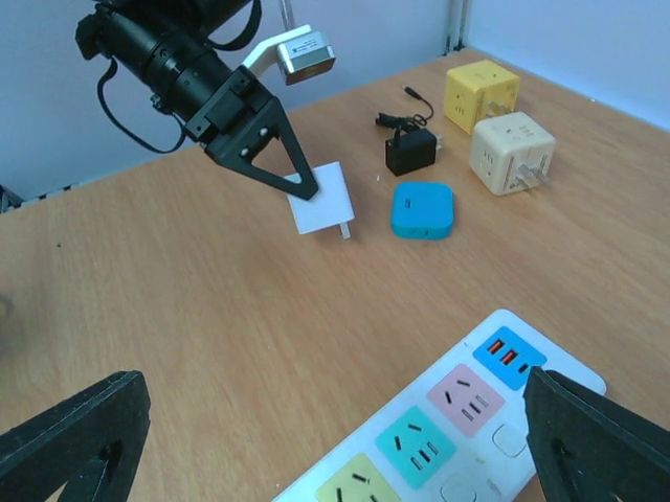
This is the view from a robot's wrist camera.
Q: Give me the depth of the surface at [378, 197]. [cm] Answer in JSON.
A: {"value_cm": 42.5}
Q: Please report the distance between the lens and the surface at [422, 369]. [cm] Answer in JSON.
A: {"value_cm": 29.1}
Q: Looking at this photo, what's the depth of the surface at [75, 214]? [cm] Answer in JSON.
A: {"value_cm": 45.4}
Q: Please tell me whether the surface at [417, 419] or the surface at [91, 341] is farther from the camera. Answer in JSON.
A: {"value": "surface at [91, 341]"}
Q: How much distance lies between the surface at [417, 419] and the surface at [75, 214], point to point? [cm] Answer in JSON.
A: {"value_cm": 42.0}
